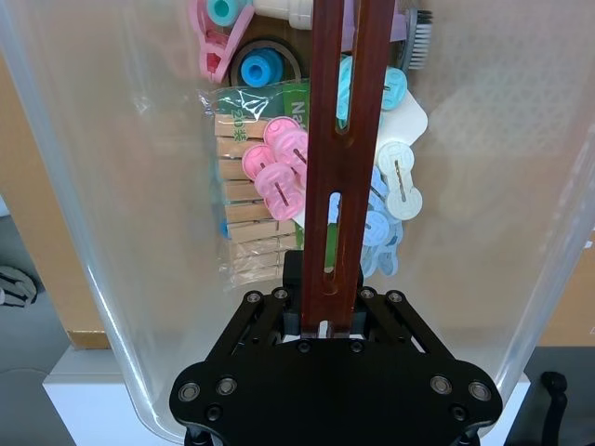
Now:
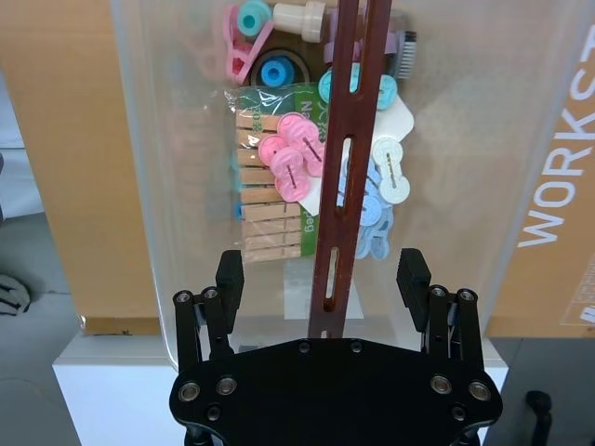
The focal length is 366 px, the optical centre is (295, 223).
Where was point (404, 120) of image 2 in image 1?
[416, 121]
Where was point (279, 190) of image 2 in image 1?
[269, 208]
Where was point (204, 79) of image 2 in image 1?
[174, 79]
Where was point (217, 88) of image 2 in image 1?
[190, 91]
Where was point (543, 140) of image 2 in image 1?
[583, 136]
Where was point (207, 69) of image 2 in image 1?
[178, 67]
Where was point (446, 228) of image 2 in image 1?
[464, 238]
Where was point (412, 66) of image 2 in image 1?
[426, 54]
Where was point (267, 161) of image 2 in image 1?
[253, 175]
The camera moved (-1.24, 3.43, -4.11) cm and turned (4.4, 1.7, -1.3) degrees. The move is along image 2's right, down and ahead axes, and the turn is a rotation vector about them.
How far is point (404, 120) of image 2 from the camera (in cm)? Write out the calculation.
In image 1: (416, 121)
Lens distortion: small
Without the rotation = (416, 121) rotated by (-4.4, -1.7, 1.3) degrees = (404, 154)
Shift in y = 154 - 120 = 34 px
Pixels from centre = 154 - 223 = -69 px
Depth = (focal length * move down - pixels from centre * move ahead) / shift = (366 * 3.43 - (-69) * (-4.11)) / 34 = (1255.38 - 283.59) / 34 = 971.79 / 34 = 28.6 cm
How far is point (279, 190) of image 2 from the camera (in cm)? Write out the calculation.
In image 1: (269, 208)
Lens distortion: small
Without the rotation = (269, 208) rotated by (-4.4, -1.7, 1.3) degrees = (258, 235)
Shift in y = 235 - 190 = 45 px
Pixels from centre = 235 - 223 = 12 px
Depth = (focal length * move down - pixels from centre * move ahead) / shift = (366 * 3.43 - 12 * (-4.11)) / 45 = (1255.38 - (-49.32)) / 45 = 1304.7 / 45 = 29.0 cm
